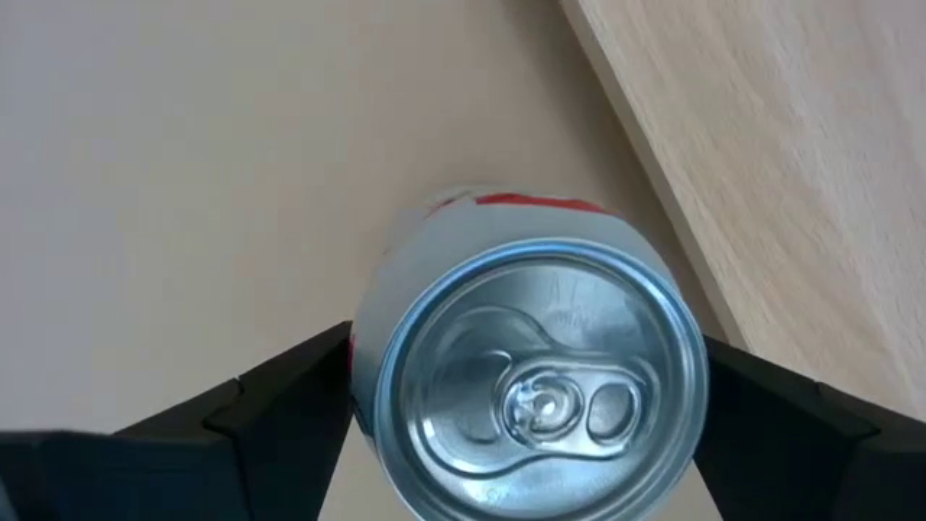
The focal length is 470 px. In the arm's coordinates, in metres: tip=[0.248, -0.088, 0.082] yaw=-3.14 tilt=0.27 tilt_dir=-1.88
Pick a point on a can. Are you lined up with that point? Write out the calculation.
Can: pixel (528, 379)
Where the gripper would land: (516, 344)
Offset right in the image: about -0.003 m
Offset up in the image: about 0.002 m
Image right, in the arm's axes = (cos(yaw), sin(yaw)) = (cos(-3.14), sin(-3.14)) = (-1.000, -0.002)
Image up, in the arm's axes = (-sin(yaw), cos(yaw)) = (0.002, -1.000)
Move = offset right * image right + offset up * image up = -0.003 * (-1.000, -0.002) + 0.002 * (0.002, -1.000) = (0.003, -0.002) m
New position = tip + move = (0.248, -0.088) + (0.003, -0.002) = (0.251, -0.090) m
Distance to move = sqrt(0.003^2 + (-0.002)^2) = 0.004 m
Lined up (within 0.02 m)? 0.004 < 0.02, so yes
